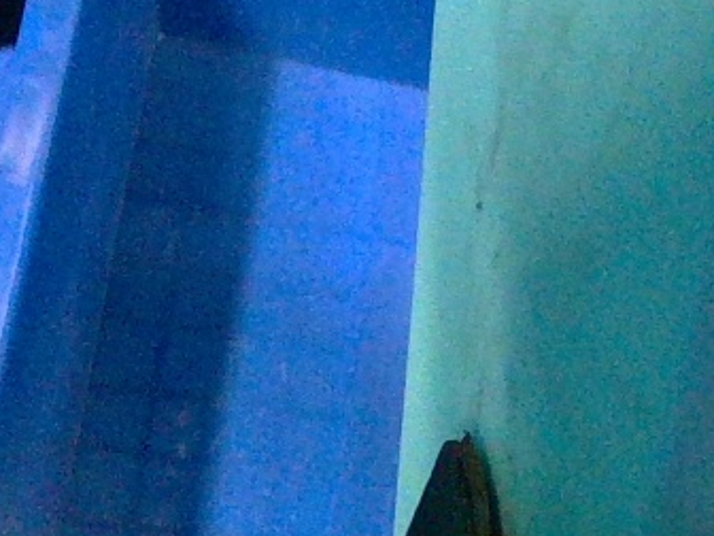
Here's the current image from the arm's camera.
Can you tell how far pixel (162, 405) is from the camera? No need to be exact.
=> 0.39 metres
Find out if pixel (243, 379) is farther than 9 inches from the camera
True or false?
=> true
